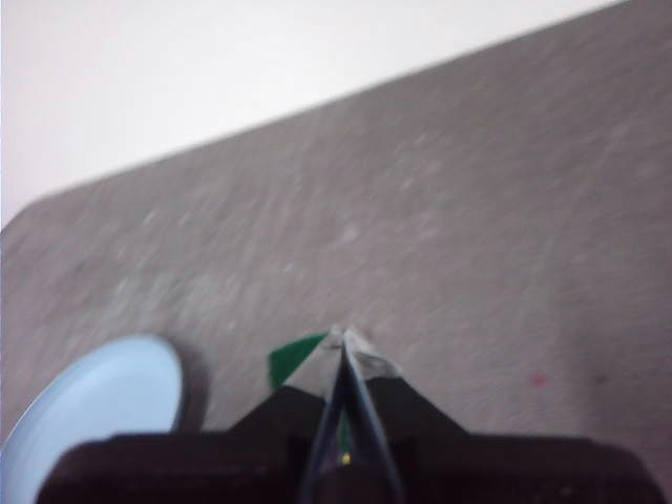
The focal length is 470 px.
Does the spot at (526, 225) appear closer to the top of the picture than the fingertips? yes
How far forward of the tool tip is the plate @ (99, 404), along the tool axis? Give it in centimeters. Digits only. 26.1
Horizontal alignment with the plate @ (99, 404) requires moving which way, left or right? left
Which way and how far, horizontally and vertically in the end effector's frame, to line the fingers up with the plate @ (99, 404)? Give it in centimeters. left by 23.7 / down by 23.4
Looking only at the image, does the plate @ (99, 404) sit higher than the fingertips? no
